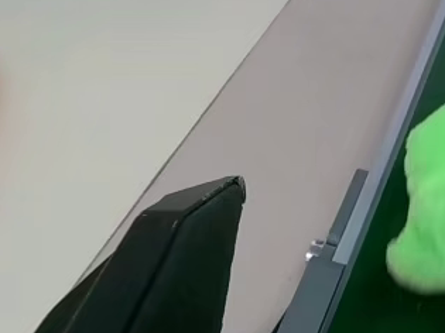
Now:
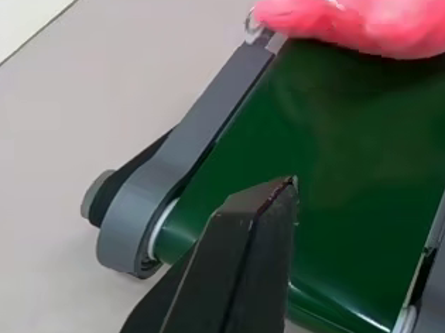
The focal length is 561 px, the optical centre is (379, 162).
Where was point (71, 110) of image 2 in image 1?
hidden
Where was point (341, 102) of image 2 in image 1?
[425, 313]
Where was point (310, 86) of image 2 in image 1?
[389, 299]
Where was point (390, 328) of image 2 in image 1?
out of view
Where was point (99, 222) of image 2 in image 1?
out of view
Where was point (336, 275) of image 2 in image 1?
out of view
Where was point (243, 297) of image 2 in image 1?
on the gripper
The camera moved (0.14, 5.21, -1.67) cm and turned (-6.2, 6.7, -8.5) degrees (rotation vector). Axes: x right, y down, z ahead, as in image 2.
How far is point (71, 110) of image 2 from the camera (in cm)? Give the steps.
Match in image 1: hidden, so can't triangulate
Estimated depth ≈ 25.6 cm
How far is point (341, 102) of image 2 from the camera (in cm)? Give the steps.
Match in image 1: (425, 313)
Lens distortion: small
Without the rotation = (425, 313) rotated by (6.2, -6.7, 8.5) degrees = (341, 250)
Parallax in y = 250 − 102 = 148 px
Pixels from centre = 250 − 162 = 88 px
Depth = (focal length × move down − pixels from centre × move ahead) ÷ parallax = (561 × 5.21 − 88 × (-1.67)) ÷ 148 = (2922.81 − (-146.96)) ÷ 148 = 3069.77 ÷ 148 = 20.7 cm
